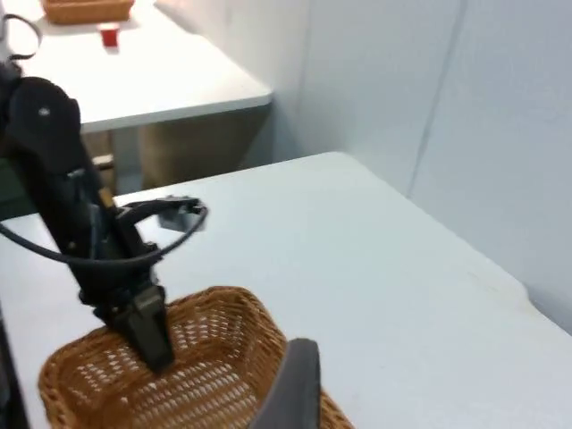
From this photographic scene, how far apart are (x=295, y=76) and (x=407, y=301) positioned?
0.67m

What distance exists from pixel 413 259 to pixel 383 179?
251 mm

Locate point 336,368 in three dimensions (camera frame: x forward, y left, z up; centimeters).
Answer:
(67.0, -6.3, -17.0)

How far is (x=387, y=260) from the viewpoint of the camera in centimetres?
85.9

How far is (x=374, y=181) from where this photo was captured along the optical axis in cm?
106.3

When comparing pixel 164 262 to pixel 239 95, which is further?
pixel 239 95

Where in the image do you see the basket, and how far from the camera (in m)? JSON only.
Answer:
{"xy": [224, 298], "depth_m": 0.534}

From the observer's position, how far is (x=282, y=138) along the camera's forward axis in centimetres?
135.4

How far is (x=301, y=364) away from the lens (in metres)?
0.10

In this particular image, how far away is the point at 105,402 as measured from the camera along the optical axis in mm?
480

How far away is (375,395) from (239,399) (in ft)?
0.67

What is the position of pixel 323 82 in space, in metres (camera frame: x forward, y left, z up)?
(1.168, -0.081, 0.316)

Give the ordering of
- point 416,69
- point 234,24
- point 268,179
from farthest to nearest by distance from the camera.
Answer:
1. point 234,24
2. point 268,179
3. point 416,69

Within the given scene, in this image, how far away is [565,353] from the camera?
0.73 m

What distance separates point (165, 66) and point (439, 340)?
1.04m

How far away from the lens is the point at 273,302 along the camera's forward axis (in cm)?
75.4

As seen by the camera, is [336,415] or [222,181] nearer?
[336,415]

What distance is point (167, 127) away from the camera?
137.7 cm
